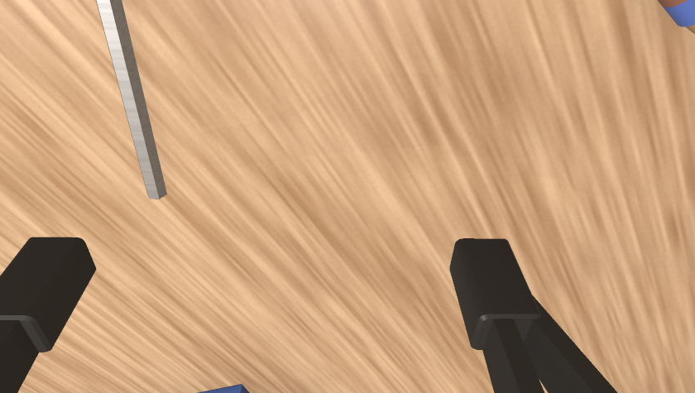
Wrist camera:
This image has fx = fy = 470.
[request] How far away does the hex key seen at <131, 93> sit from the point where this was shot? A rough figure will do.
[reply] 0.09 metres
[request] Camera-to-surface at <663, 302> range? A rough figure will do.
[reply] 0.13 metres
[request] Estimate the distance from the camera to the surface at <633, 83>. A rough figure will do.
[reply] 0.09 metres
